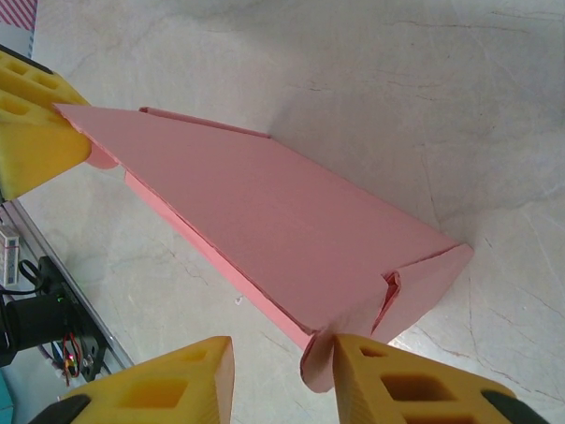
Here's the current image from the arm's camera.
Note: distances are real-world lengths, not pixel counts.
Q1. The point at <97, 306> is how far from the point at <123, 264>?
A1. Somewhere around 9.1cm.

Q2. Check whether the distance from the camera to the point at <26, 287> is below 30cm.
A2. No.

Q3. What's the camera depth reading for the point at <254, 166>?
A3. Estimated at 17.5cm.

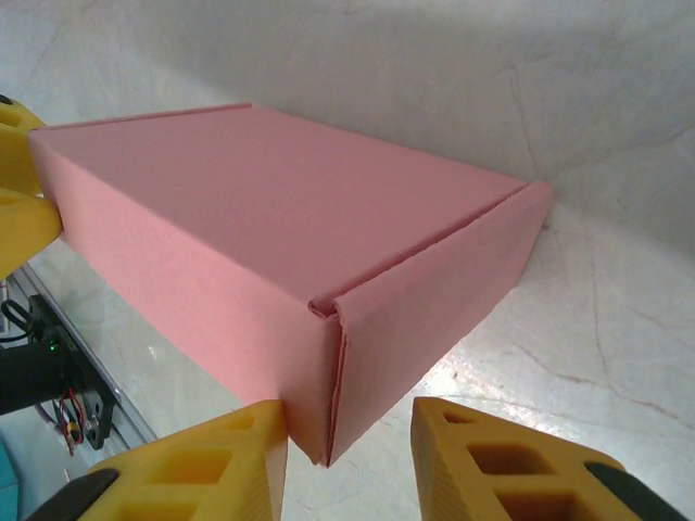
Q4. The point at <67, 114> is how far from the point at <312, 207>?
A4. Somewhere around 39.4cm.

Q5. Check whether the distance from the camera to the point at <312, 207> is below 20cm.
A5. Yes.

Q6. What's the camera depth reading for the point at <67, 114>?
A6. Estimated at 39.2cm.

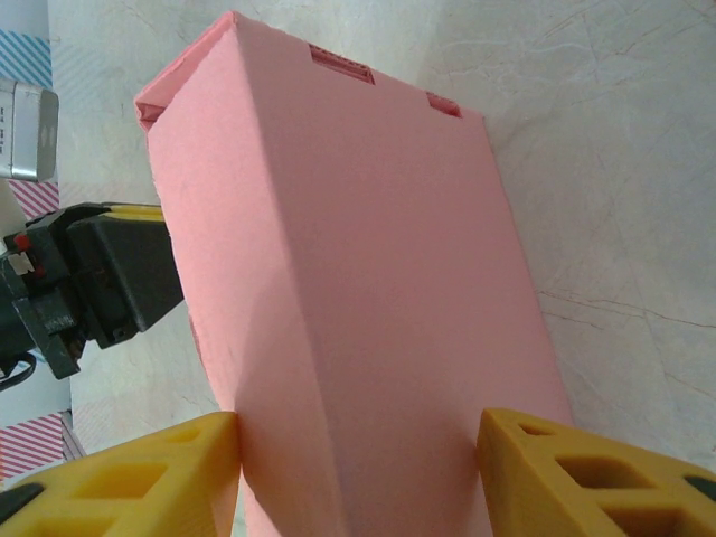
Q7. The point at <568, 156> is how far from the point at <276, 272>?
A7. Somewhere around 10.3cm.

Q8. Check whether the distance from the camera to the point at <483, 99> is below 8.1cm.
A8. No.

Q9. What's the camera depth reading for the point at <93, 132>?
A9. Estimated at 43.0cm.

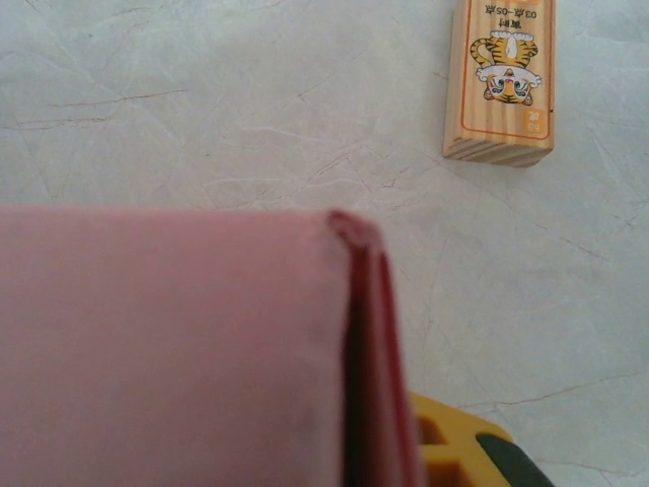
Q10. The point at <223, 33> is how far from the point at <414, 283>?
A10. Somewhere around 11.0cm.

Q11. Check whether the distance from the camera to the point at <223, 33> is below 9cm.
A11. No.

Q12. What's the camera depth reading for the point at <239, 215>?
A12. Estimated at 12.8cm.

